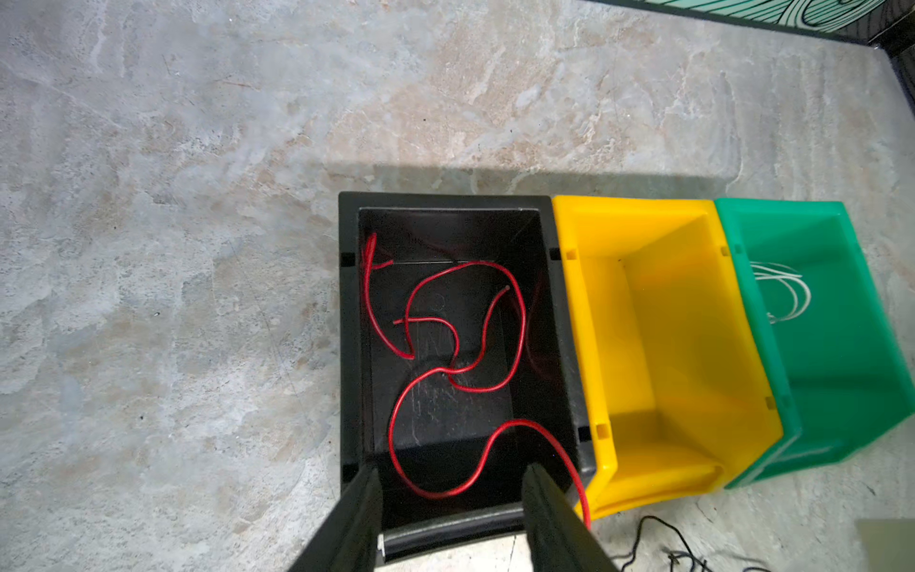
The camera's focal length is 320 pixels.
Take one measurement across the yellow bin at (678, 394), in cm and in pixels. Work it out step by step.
Real span ~ 18.1 cm
Edge pixels: (654, 200), (688, 495)
Apparent span = sqrt((688 - 654)**2 + (495 - 200)**2) = 297 px
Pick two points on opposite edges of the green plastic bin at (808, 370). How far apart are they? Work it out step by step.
Real span ~ 17.9 cm
Edge pixels: (811, 202), (822, 464)
Apparent span = sqrt((822 - 811)**2 + (464 - 202)**2) = 262 px
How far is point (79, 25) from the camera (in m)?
0.236
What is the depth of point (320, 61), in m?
0.269
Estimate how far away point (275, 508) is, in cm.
19.3
